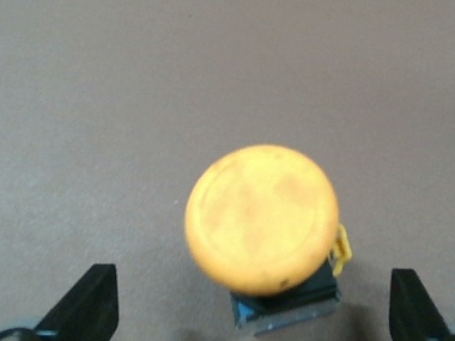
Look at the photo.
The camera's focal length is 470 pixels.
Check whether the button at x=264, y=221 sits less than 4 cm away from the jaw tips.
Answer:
nope
